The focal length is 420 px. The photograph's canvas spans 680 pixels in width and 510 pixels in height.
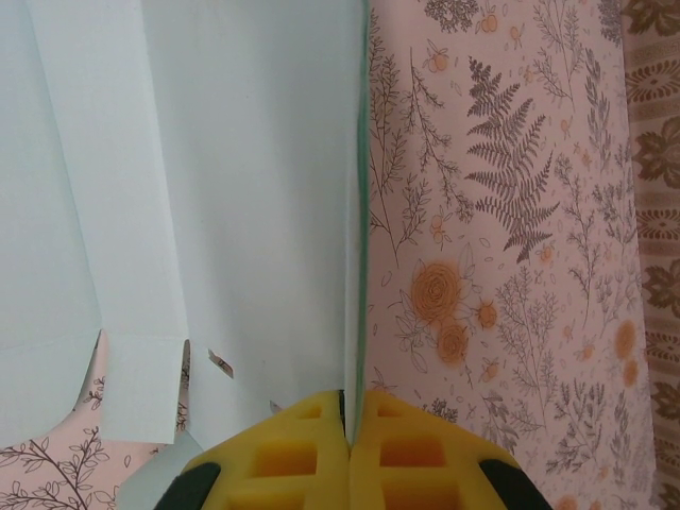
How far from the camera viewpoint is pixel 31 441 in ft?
0.578

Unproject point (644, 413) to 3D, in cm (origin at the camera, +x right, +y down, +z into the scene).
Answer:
(33.4, 17.6, 45.4)

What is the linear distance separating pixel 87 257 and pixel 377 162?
0.162m

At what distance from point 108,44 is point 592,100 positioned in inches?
14.65

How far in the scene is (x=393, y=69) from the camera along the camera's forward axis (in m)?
0.254

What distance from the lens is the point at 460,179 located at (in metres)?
0.289

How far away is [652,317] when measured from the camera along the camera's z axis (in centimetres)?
45.9

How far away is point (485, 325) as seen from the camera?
0.313 metres

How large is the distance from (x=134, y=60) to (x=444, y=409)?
28.2cm

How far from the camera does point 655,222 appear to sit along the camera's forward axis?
0.430 m

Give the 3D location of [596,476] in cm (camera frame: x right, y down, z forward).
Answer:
(25.6, 22.4, 41.4)

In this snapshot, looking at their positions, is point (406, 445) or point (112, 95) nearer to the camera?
point (406, 445)

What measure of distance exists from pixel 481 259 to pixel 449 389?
97mm

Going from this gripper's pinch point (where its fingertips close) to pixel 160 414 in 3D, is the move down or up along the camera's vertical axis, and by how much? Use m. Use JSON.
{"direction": "down", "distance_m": 0.038}

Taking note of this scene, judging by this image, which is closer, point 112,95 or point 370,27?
point 112,95

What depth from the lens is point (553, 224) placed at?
345mm

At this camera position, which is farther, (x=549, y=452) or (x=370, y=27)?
(x=549, y=452)

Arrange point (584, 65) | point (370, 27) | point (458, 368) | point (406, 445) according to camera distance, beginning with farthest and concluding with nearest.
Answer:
1. point (584, 65)
2. point (458, 368)
3. point (370, 27)
4. point (406, 445)

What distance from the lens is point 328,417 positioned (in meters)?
0.078

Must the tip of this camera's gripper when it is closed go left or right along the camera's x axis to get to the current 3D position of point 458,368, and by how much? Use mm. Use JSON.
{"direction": "right", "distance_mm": 83}

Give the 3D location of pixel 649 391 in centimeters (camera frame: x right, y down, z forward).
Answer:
(34.2, 15.2, 45.7)

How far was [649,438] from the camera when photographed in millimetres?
465

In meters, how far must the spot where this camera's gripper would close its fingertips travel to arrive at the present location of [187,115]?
0.131

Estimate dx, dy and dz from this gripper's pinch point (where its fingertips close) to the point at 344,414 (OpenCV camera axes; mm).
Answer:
(-1, -6, -16)

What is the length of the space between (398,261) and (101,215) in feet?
0.551

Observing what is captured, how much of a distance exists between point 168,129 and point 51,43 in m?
0.053

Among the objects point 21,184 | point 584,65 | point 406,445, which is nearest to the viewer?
point 406,445
